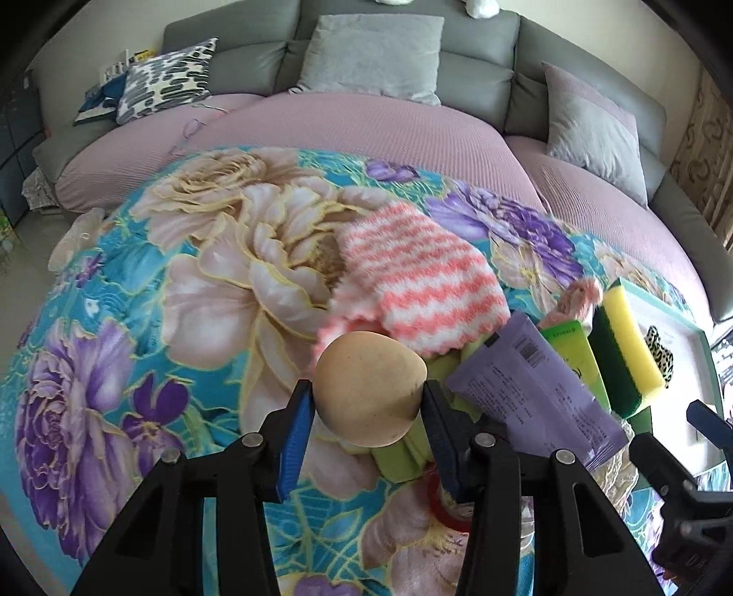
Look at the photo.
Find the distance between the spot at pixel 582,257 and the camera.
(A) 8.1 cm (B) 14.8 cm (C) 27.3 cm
C
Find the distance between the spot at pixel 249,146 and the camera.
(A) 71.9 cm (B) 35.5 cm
B
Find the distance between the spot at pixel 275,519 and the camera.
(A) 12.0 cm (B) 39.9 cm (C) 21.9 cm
A
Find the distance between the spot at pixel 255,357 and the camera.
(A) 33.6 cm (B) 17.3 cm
B
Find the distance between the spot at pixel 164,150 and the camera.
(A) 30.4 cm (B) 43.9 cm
B
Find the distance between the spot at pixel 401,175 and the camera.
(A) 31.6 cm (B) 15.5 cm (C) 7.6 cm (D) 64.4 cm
A
